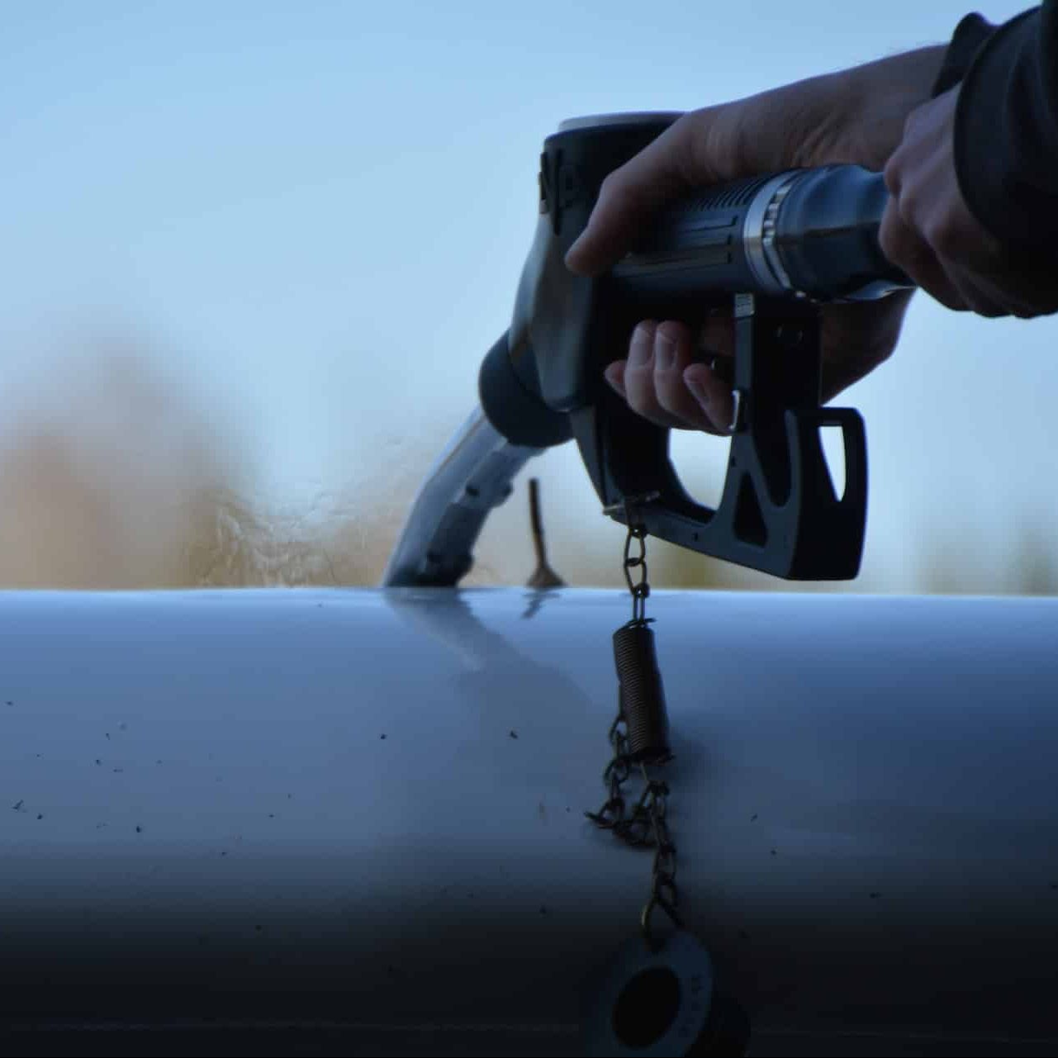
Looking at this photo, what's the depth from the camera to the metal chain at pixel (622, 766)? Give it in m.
0.796 m
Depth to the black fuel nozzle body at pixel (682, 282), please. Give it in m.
0.852 m
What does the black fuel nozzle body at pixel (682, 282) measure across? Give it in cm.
18.2 cm
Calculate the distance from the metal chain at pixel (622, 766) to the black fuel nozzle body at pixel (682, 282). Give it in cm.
18.3 cm
